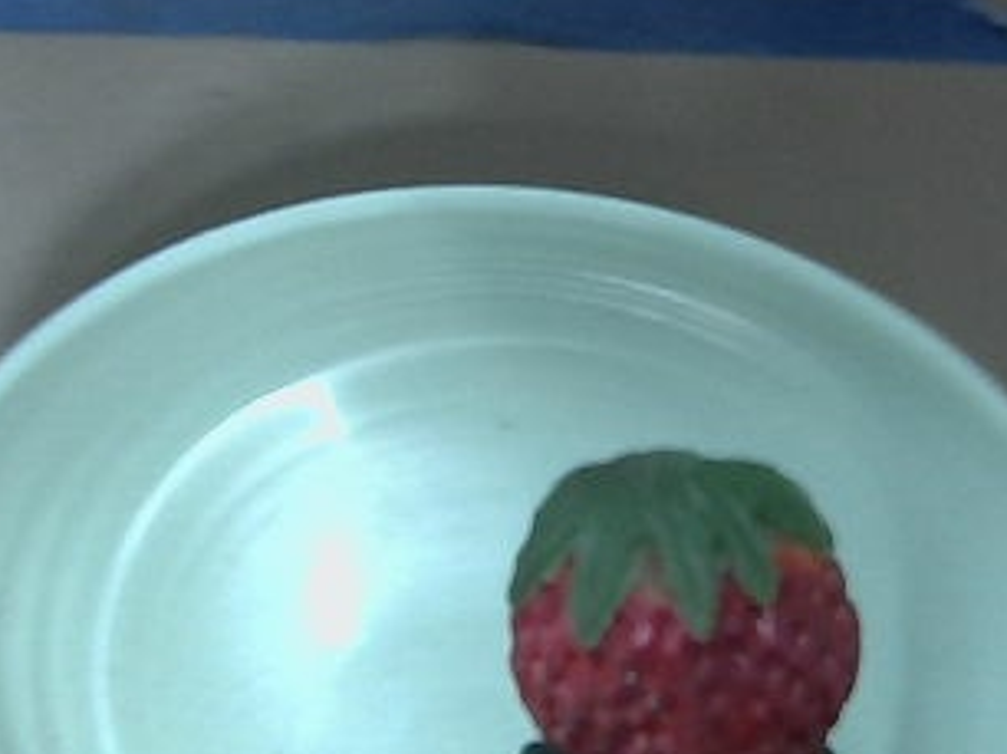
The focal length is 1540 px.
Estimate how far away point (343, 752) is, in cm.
25.5
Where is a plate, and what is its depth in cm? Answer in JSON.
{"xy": [185, 699], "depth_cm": 25.0}
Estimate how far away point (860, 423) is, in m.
0.221
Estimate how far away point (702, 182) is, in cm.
22.0
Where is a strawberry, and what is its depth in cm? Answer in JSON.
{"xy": [682, 610], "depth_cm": 13.3}
